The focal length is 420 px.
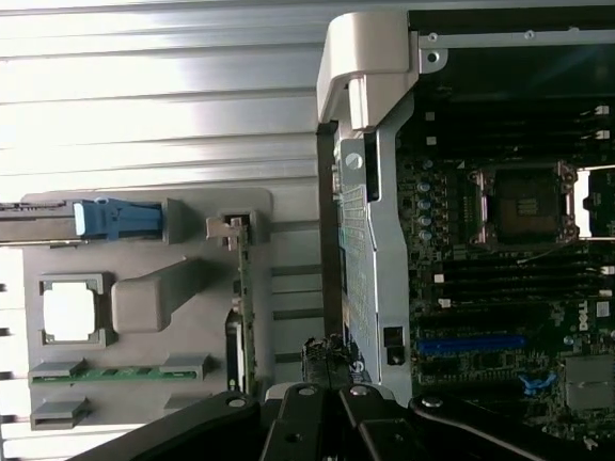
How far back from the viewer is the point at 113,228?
245 mm

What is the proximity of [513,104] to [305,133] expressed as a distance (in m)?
0.179

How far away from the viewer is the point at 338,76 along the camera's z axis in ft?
0.703

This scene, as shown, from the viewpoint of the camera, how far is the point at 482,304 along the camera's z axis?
35.9 cm

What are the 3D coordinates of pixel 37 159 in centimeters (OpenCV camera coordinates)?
(-23.9, -6.3, 36.8)

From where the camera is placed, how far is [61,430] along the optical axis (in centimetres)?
37.7

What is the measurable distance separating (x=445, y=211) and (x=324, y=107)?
15.0 cm

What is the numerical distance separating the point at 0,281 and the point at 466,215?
415 millimetres

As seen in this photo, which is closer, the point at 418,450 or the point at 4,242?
the point at 418,450

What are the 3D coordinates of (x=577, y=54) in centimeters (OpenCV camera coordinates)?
(16.3, -10.6, 25.2)

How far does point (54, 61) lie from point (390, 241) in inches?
13.49

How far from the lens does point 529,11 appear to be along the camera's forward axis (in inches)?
8.24

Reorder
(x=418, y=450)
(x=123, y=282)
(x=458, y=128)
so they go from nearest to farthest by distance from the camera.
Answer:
(x=418, y=450) < (x=123, y=282) < (x=458, y=128)

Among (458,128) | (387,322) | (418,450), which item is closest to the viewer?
(418,450)

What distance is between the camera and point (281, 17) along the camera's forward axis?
0.369 meters

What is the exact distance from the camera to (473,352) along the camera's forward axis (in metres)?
0.366

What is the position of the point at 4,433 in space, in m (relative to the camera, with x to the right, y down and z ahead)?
(-0.275, 0.185, 0.376)

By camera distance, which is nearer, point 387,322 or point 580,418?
point 387,322

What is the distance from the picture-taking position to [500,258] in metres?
0.362

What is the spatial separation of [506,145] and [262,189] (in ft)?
0.703

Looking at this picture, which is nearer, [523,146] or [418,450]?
[418,450]

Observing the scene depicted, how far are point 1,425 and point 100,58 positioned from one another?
343mm

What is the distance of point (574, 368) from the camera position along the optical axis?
366 mm
